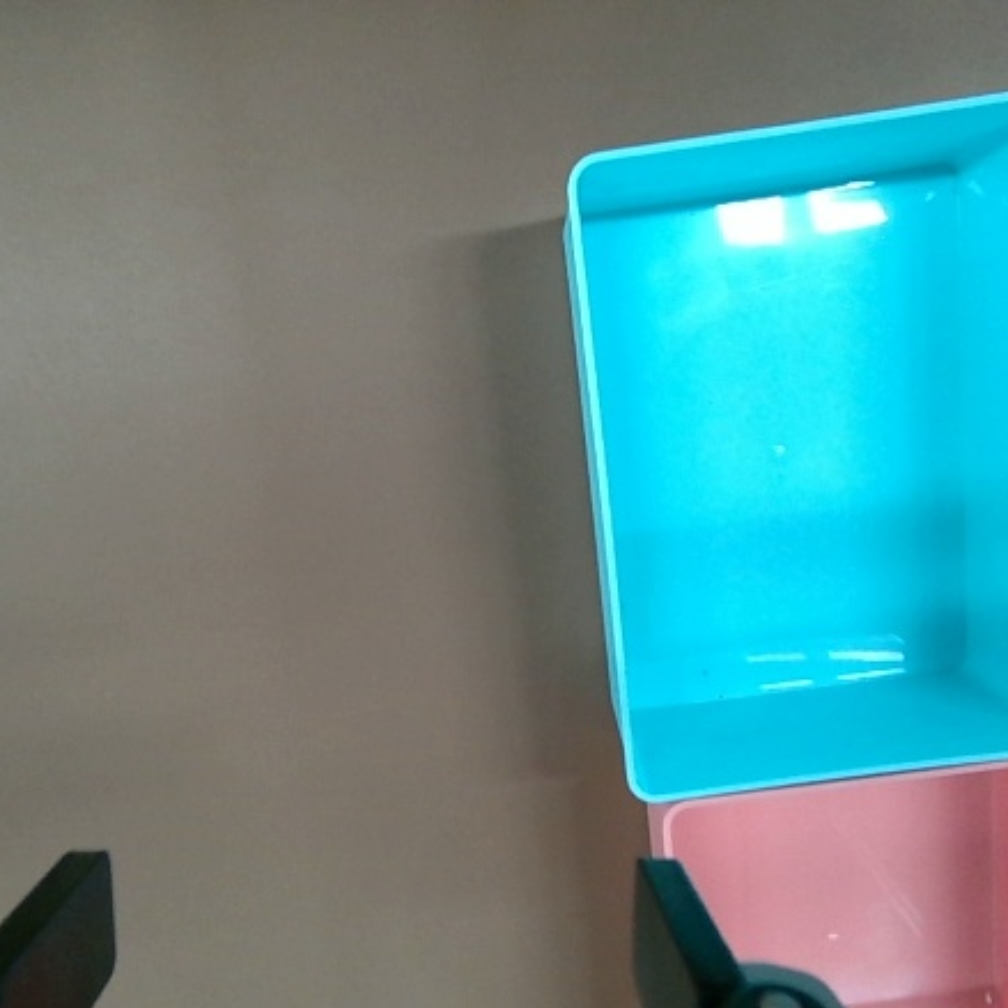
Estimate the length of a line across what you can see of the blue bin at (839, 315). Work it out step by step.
True size ≈ 31.8 cm
Edges: (830, 121), (896, 769)
Size in the image = √((896 - 830)² + (769 - 121)²) = 651 px
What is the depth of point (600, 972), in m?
0.589
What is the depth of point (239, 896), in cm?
57.9
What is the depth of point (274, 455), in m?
0.522
